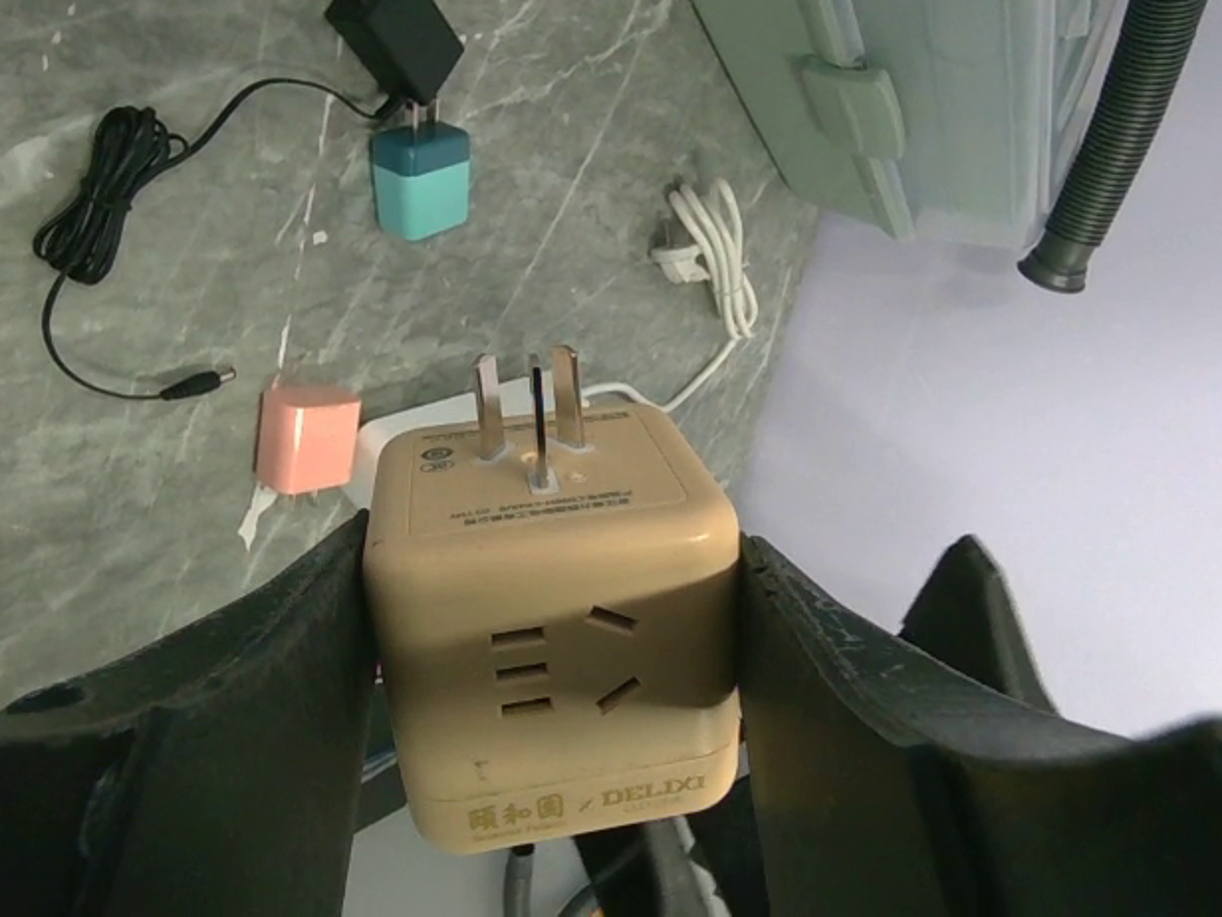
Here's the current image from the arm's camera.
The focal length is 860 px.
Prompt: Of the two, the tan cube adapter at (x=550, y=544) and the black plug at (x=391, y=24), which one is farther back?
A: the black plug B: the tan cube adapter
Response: A

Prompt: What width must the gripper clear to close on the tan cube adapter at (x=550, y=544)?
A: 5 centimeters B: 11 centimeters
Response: A

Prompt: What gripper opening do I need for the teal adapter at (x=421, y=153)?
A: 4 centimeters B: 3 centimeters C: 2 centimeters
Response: A

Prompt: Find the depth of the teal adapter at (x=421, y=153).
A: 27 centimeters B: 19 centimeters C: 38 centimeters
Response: C

